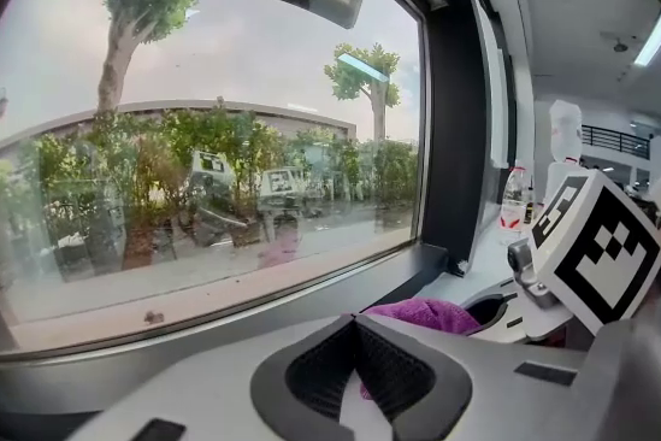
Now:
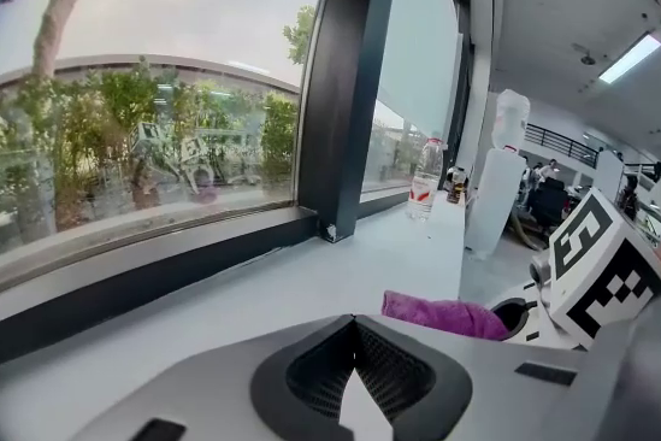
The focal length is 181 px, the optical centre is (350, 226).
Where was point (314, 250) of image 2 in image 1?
[447, 286]
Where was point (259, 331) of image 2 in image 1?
hidden
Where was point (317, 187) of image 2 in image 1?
[446, 225]
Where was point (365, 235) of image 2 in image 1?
[479, 266]
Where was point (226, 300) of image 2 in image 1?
hidden
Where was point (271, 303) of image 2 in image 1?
hidden
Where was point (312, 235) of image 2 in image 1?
[440, 271]
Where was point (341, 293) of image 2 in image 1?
hidden
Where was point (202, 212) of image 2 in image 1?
[354, 254]
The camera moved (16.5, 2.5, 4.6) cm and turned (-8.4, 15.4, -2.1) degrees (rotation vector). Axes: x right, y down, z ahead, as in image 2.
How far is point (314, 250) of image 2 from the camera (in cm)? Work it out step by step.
In image 1: (447, 286)
Lens distortion: too large to triangulate
Depth ≈ 33.0 cm
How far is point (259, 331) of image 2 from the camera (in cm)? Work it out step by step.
In image 1: hidden, so can't triangulate
Depth ≈ 16.7 cm
